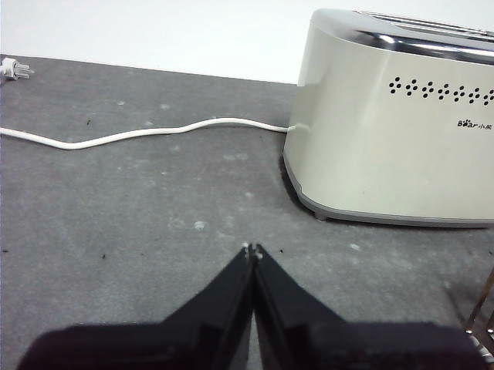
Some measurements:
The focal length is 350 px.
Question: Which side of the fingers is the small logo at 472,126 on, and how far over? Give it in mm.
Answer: The side-to-side move that centers the gripper on the small logo at 472,126 is 183 millimetres to the right.

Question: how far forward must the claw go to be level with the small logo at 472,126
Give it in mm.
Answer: The forward distance from the fingertips along the approach axis to the small logo at 472,126 is 177 millimetres.

